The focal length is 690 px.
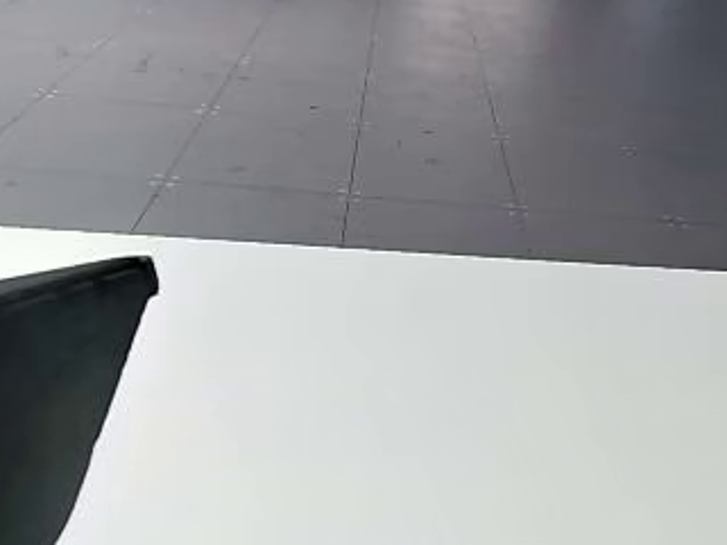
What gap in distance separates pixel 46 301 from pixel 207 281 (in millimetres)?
349

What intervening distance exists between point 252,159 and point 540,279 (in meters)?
1.305

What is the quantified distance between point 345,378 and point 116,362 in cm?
27.7

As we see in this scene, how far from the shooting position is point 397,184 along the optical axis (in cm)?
160.7

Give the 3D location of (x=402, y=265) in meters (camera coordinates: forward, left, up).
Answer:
(0.451, -0.025, 0.004)

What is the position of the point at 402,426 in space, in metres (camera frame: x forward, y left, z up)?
(0.350, -0.020, -0.077)

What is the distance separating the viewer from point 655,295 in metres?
0.437

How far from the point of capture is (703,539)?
303 millimetres

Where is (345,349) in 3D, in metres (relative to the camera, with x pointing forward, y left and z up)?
(0.392, 0.009, -0.042)

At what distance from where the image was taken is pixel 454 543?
0.301m

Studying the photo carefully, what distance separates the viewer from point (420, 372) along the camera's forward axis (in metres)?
0.379

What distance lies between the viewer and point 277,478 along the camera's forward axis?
327 millimetres

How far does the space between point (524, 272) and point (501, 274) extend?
1.7 centimetres

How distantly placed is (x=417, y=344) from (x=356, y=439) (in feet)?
0.237

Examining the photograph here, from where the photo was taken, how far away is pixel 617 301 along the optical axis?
0.431m

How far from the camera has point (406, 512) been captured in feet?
1.028

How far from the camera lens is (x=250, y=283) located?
431 mm
